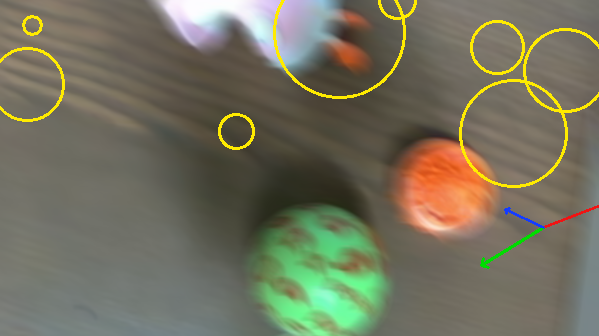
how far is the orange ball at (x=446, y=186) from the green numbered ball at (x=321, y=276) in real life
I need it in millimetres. 100 mm
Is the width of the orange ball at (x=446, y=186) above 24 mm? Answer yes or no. yes
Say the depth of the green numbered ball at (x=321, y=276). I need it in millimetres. 245 mm
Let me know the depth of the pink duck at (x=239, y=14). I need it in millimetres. 299 mm
